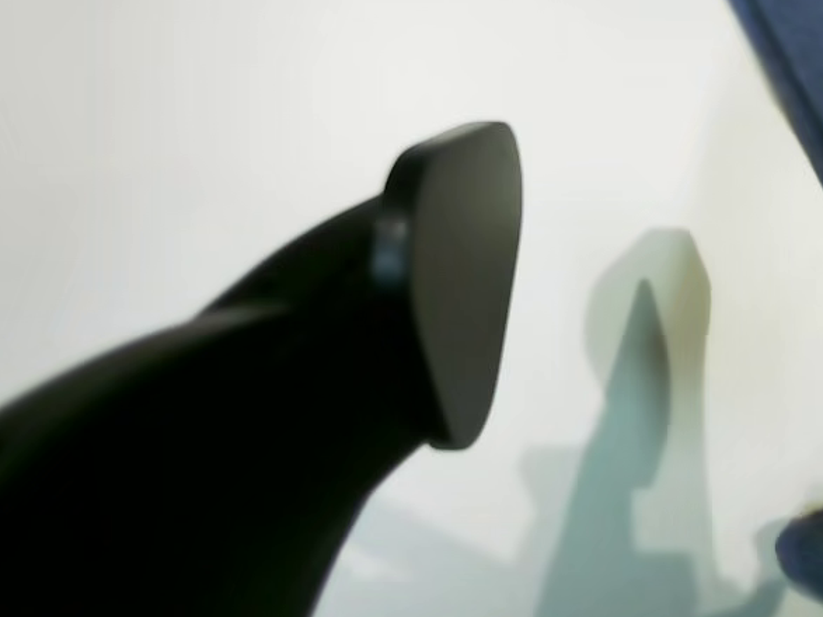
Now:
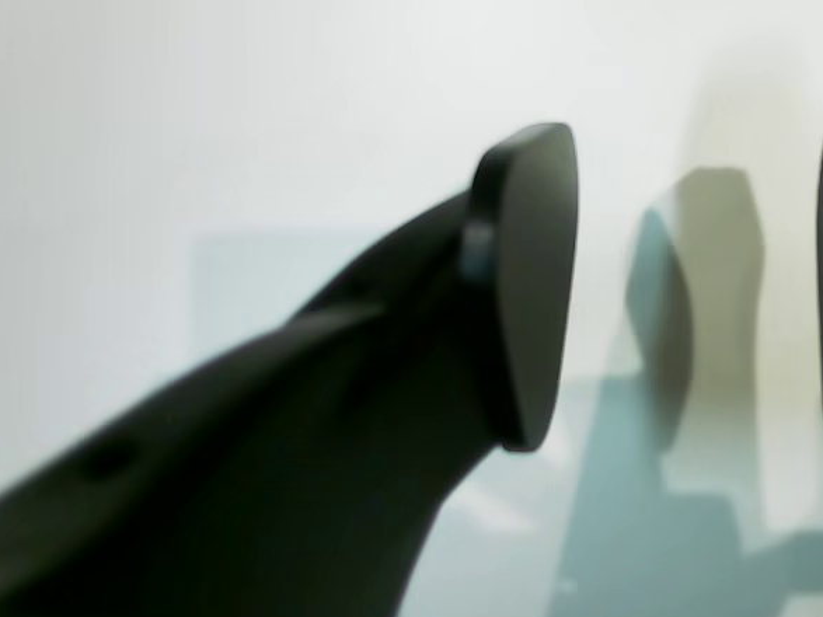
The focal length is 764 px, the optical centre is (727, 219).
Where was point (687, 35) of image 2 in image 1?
[564, 229]
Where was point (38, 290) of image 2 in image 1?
out of view
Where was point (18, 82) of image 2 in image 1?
out of view
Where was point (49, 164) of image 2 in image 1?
out of view
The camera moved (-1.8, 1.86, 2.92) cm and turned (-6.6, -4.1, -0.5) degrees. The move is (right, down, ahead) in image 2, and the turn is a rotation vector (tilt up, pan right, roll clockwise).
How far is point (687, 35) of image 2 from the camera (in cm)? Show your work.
Match in image 1: (564, 229)
Lens distortion: small
Corrected for the turn = (564, 229) rotated by (6.6, 4.1, 0.5) degrees = (620, 140)
Disparity in y = 140 - 35 = 105 px
Pixels from centre = 140 - 219 = -79 px
Depth = (focal length * move down - pixels from centre * move ahead) / disparity = (764 * 1.86 - (-79) * 2.92) / 105 = (1421.04 - (-230.68)) / 105 = 1651.72 / 105 = 15.7 cm
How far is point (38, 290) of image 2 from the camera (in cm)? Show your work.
Match in image 1: out of view, so can't triangulate
Depth ≈ 15.8 cm
